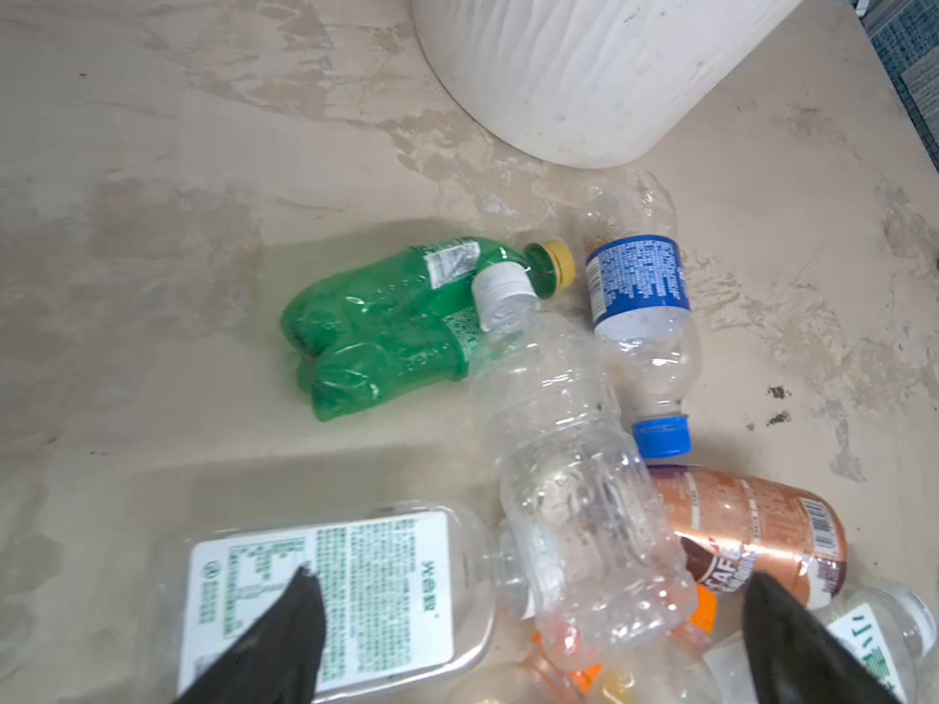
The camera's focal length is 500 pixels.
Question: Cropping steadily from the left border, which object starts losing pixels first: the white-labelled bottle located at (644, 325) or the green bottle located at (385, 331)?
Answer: The green bottle

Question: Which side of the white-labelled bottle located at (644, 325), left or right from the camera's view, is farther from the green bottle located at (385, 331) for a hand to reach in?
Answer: Right

